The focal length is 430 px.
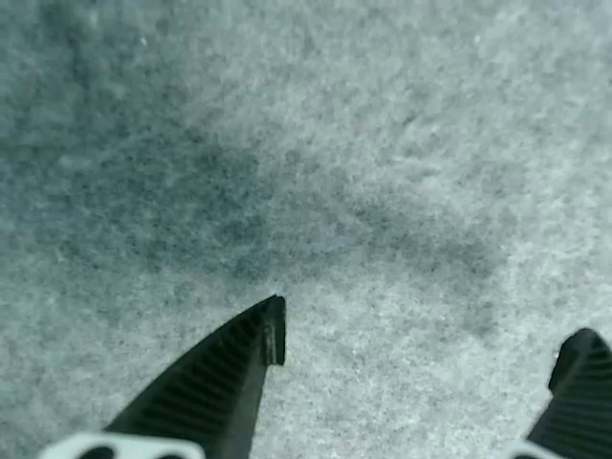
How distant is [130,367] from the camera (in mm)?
138

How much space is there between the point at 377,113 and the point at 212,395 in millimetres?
82

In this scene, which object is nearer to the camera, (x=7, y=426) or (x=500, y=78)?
(x=500, y=78)

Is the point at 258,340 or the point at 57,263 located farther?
the point at 57,263

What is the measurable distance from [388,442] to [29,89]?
0.15m

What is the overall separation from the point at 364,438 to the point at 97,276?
101 millimetres

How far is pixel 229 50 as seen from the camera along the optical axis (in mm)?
114

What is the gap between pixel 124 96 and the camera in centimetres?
11.8

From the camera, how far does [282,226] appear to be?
127 millimetres

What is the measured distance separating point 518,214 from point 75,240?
13.1 cm

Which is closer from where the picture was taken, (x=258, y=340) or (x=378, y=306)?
(x=258, y=340)

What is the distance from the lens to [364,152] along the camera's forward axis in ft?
0.40

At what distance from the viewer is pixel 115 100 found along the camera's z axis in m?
0.12

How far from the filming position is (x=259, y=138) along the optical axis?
12.1 centimetres

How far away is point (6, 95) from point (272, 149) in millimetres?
74

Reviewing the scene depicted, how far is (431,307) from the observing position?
0.13 meters

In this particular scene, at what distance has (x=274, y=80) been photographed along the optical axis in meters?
0.12

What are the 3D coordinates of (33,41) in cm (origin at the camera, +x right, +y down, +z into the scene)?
(-7.5, -5.0, 11.4)

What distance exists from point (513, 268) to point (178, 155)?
104 millimetres

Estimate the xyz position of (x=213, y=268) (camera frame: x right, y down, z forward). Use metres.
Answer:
(-0.031, 0.011, 0.131)

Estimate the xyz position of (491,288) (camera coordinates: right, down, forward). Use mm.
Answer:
(53, 18, 133)
